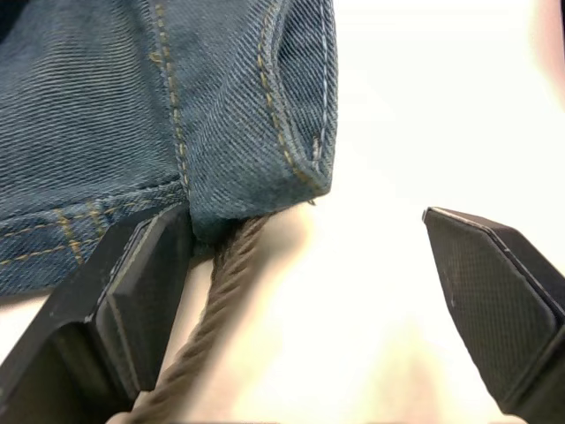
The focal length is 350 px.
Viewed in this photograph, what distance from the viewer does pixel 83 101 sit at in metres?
0.098

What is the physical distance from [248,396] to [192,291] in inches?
1.32

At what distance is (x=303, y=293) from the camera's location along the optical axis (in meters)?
0.111

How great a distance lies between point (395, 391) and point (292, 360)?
3.4 centimetres

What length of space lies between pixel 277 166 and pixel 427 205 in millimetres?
80

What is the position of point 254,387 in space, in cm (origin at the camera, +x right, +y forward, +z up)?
(-0.8, 9.7, -5.0)

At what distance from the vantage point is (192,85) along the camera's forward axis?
9.4cm

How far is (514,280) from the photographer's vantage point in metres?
0.063

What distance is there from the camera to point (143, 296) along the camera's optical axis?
0.065m

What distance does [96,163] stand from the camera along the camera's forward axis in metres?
0.093

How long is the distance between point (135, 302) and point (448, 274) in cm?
7.2

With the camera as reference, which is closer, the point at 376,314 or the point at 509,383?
the point at 509,383

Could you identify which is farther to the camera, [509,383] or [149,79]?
[149,79]

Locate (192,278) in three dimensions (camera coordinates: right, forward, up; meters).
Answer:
(-0.024, 0.093, -0.019)

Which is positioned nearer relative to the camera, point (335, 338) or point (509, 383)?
point (509, 383)

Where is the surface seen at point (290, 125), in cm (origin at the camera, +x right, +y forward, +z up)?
(0.2, 7.5, 1.8)

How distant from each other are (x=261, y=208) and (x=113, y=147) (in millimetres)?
47

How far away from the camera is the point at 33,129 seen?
93 mm

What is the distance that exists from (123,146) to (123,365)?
0.060 metres

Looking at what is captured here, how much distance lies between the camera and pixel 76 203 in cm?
8.9

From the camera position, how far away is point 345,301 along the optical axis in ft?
0.371
